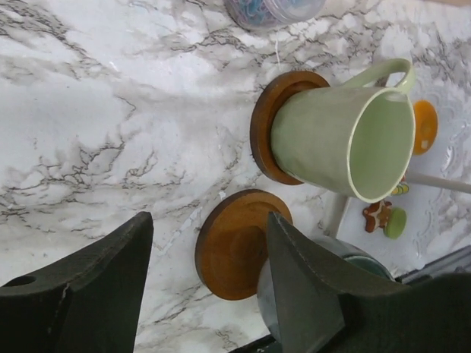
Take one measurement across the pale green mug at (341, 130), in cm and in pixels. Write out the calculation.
Real span ≈ 11.6 cm
Edge pixels: (271, 130), (414, 130)
Span in pixels = 414 − 271 = 143 px
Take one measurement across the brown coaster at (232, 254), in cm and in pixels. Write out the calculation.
Real span ≈ 10.3 cm
Edge pixels: (212, 292), (262, 191)
Span in pixels = √((262 − 212)² + (292 − 191)²) = 113 px
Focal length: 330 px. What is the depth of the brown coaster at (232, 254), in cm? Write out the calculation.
Depth = focal length × real span ÷ span in pixels = 330 × 10.3 ÷ 113 = 30.1 cm
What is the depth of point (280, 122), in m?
0.282
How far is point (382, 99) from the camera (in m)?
0.259
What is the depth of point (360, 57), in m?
0.355
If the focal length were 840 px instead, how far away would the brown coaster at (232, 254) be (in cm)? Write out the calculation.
Depth = focal length × real span ÷ span in pixels = 840 × 10.3 ÷ 113 = 76.6 cm
